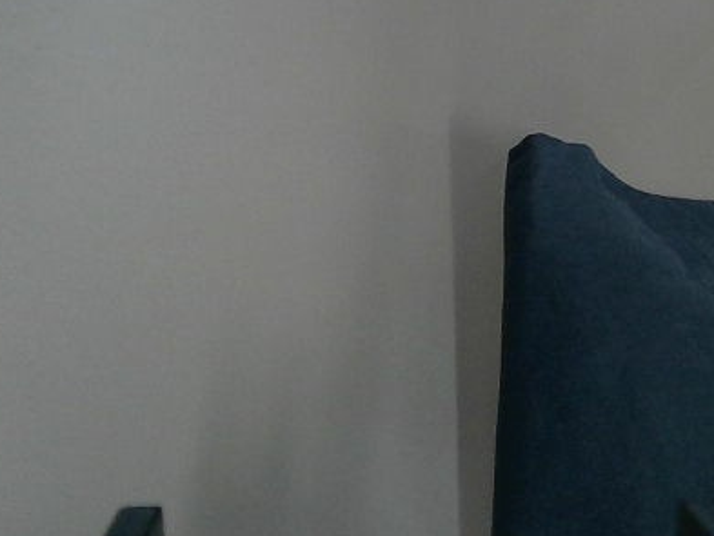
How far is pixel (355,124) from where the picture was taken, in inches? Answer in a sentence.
Along the camera's viewing axis, pixel (355,124) is 14 in out.
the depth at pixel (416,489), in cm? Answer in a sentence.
The camera is separated from pixel (416,489) by 30 cm.
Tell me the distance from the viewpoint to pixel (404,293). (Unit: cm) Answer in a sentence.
Pixel (404,293) appears at a camera distance of 33 cm.
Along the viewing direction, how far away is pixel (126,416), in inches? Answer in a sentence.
Relative to the camera, pixel (126,416) sits at a depth of 11 in.
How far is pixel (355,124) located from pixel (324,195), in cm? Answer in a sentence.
A straight line from pixel (355,124) to pixel (324,195) would be 4 cm long.
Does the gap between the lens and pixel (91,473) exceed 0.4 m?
No
